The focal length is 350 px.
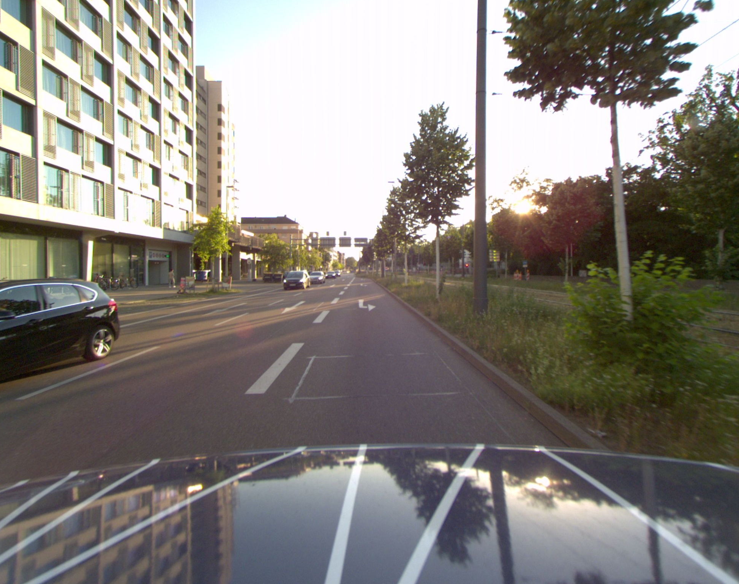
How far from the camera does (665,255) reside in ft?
96.0

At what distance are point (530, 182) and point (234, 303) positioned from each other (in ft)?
204

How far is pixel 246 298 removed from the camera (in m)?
21.9

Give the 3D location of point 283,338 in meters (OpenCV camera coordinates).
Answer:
(-2.16, 1.16, 8.77)

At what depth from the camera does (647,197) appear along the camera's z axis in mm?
27239

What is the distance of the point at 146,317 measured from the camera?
1375 cm

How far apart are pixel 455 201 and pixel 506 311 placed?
5.06m

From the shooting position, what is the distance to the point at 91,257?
2419 centimetres

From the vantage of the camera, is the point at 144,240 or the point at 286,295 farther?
the point at 144,240

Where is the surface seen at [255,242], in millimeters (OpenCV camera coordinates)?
(-17366, -7664, 51987)

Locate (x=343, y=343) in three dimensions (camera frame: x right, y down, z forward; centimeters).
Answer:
(-60, 116, 793)

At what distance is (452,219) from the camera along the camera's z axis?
40.7 feet

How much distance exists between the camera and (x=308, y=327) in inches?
406

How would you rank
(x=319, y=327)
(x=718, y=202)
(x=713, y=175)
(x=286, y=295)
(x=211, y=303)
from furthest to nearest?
(x=286, y=295)
(x=211, y=303)
(x=713, y=175)
(x=718, y=202)
(x=319, y=327)

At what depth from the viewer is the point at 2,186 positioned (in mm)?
16629

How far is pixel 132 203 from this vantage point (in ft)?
84.3

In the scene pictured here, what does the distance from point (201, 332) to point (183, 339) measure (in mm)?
1031

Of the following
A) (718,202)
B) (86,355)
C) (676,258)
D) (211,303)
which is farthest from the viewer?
(676,258)

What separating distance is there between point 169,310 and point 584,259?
40804 mm

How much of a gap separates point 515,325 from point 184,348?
7413 mm

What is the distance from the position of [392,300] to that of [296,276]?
1436cm

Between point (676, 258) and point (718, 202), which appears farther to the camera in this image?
point (676, 258)

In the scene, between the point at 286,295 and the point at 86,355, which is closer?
the point at 86,355
